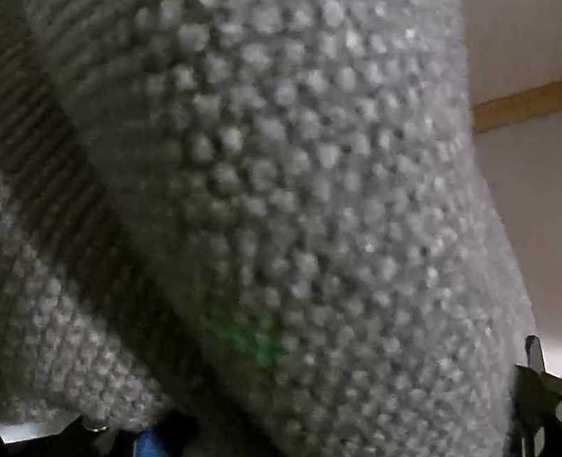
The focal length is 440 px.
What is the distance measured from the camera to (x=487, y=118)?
1470mm

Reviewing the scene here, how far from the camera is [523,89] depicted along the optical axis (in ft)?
4.489

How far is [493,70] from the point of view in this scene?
1320 millimetres

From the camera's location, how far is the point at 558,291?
105.8 centimetres

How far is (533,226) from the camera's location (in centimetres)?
121.0

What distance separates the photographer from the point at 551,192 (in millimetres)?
1231

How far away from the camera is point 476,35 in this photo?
1225 mm

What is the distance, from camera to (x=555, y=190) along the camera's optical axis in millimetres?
1225

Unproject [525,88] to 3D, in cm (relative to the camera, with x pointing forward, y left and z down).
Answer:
(136.2, -89.1, -52.5)

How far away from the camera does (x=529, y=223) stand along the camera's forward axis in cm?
122.3
